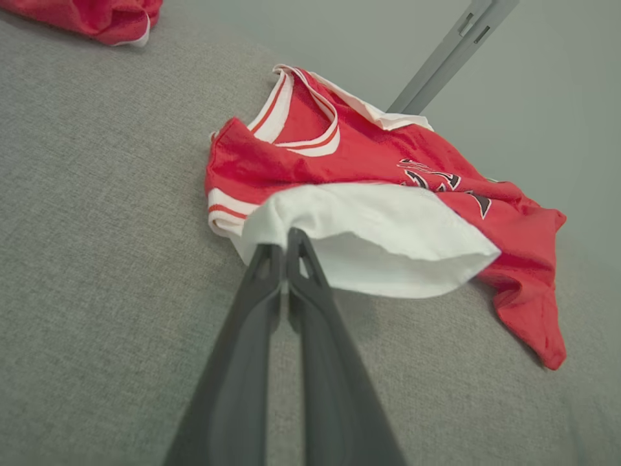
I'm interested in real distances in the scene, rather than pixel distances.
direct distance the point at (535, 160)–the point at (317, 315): 93 centimeters
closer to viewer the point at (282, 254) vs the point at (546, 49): the point at (282, 254)
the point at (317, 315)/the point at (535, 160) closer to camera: the point at (317, 315)
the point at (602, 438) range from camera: 25 centimeters
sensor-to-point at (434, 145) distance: 36 centimeters
